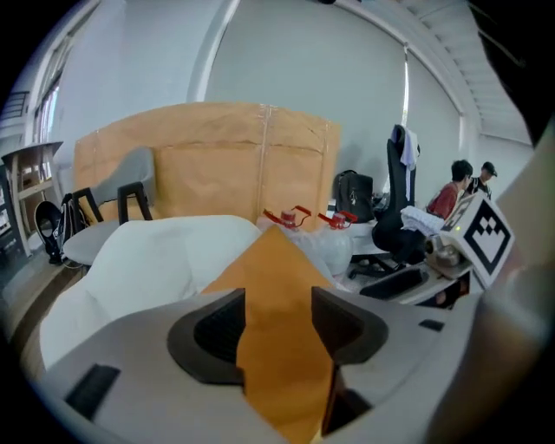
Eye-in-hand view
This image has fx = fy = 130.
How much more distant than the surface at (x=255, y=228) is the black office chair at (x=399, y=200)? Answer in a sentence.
The range offset of the black office chair at (x=399, y=200) beyond the surface at (x=255, y=228) is 22.4 centimeters.
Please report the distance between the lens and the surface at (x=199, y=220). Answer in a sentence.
The estimated depth of the surface at (x=199, y=220) from the camera is 28.6 centimeters.
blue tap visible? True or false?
False
